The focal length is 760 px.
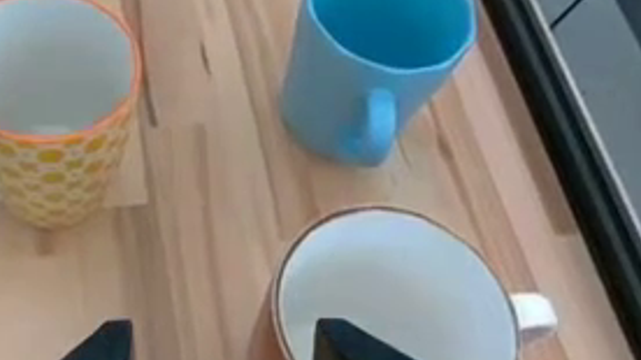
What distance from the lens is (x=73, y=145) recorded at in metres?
0.309

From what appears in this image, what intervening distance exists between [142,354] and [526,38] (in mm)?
328

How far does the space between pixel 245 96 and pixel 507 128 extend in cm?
16.9

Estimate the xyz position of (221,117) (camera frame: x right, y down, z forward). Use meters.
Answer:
(-0.061, -0.038, 0.459)

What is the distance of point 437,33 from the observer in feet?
1.411

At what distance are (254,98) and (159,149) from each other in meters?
0.072

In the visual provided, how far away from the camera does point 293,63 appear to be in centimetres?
43.2

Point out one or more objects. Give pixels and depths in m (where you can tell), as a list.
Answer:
- reddish-brown mug [389, 333]
- yellow-patterned mug [40, 98]: 0.369 m

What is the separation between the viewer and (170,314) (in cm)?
38.9

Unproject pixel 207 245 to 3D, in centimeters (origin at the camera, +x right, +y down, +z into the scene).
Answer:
(-6.3, 3.6, 41.5)

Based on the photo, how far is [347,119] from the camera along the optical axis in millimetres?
417

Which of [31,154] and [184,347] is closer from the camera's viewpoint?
[31,154]

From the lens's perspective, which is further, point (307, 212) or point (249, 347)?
point (307, 212)

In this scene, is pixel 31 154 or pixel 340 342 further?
pixel 31 154

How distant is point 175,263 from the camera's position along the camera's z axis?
1.325 ft

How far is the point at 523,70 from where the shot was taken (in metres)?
0.532

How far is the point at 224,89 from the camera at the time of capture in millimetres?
471

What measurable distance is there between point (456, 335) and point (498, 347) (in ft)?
0.053
